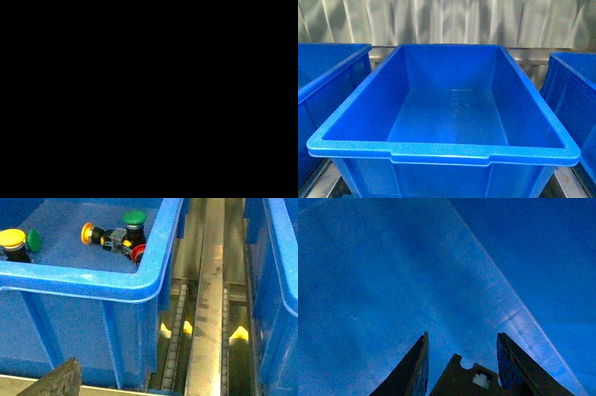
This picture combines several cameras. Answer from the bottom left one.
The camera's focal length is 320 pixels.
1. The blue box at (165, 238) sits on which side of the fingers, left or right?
left
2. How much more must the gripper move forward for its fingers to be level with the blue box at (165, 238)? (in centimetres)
about 18.9 cm
